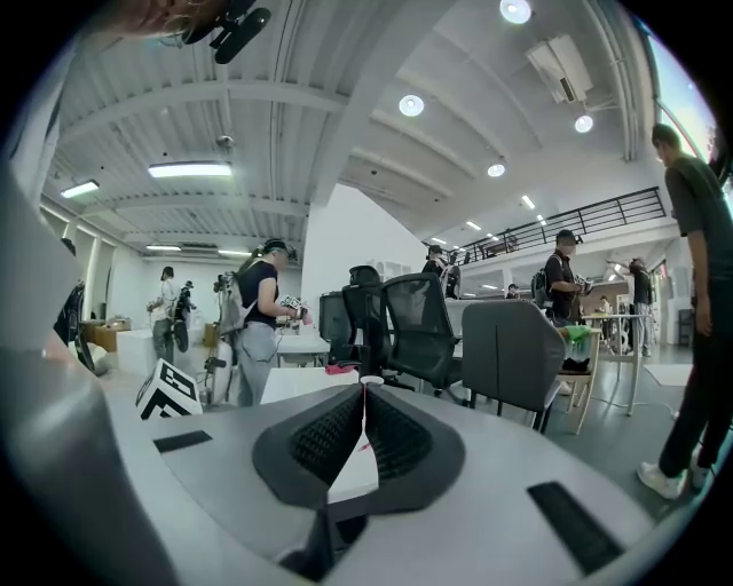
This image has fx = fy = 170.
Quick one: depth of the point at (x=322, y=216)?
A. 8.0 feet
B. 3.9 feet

A

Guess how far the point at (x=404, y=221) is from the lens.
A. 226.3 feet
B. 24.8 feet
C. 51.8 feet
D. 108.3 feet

B

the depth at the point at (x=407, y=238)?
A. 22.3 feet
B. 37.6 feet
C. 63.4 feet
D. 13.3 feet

D

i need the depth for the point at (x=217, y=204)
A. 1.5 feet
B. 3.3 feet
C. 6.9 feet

C

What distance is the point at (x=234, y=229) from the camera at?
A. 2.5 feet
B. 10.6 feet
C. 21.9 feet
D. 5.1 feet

B

